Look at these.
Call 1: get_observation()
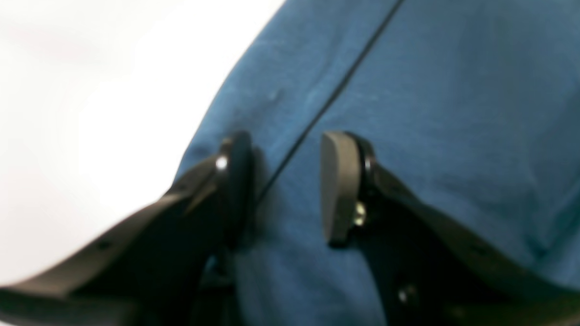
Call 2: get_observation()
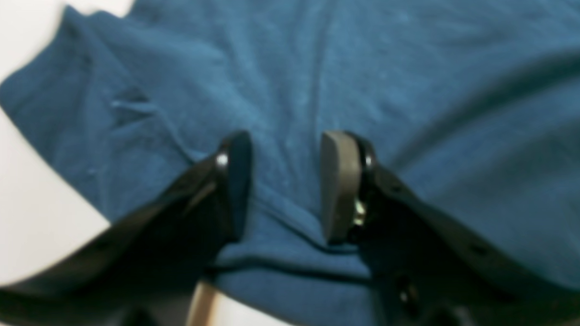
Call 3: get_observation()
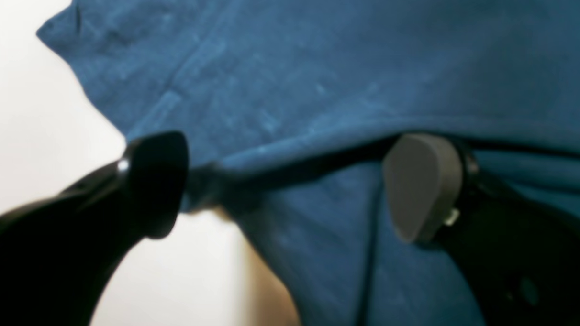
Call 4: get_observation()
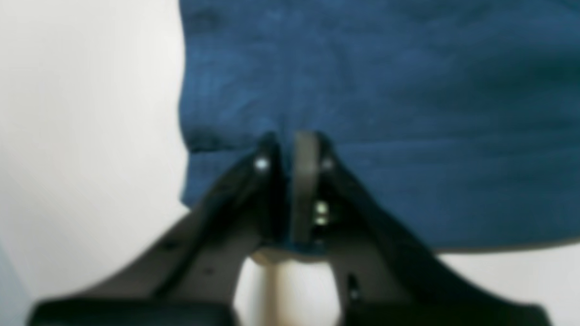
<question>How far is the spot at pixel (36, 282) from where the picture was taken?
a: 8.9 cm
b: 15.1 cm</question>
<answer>b</answer>
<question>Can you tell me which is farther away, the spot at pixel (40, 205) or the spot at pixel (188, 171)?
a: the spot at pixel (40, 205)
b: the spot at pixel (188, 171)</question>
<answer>a</answer>
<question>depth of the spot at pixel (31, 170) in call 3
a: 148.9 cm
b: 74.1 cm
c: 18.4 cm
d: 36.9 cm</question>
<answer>c</answer>
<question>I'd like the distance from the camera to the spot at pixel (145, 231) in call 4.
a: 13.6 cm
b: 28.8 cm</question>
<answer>a</answer>
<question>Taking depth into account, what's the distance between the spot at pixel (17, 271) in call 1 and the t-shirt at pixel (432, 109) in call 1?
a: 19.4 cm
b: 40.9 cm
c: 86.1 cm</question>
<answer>a</answer>
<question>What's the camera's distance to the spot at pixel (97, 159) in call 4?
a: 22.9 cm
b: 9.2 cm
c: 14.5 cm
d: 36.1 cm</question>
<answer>c</answer>
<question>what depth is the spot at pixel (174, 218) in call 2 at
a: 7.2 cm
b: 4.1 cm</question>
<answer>a</answer>
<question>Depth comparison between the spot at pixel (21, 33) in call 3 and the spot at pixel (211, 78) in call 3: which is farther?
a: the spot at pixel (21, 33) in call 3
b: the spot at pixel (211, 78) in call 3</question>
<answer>a</answer>
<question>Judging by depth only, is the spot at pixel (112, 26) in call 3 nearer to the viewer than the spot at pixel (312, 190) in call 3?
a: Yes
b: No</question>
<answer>b</answer>
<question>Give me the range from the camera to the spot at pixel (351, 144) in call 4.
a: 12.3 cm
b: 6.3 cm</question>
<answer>a</answer>
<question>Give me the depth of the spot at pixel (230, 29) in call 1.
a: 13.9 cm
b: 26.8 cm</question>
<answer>a</answer>
